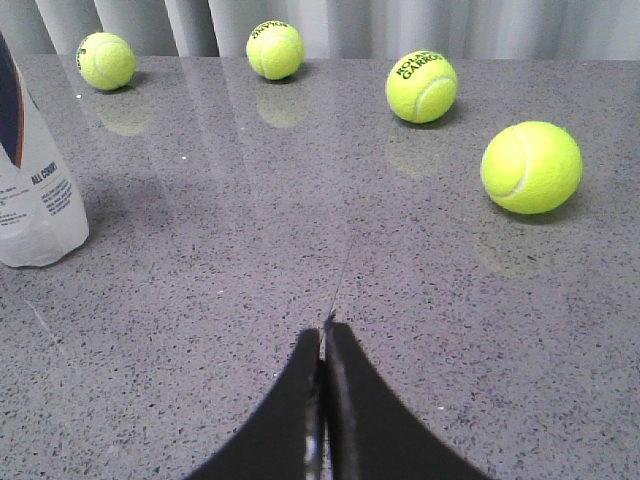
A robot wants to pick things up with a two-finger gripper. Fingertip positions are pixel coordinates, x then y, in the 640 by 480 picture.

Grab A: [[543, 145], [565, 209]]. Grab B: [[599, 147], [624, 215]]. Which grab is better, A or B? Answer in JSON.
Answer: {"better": "A", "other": "misses"}

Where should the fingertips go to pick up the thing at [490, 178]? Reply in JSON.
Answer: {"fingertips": [[469, 174], [594, 165]]}

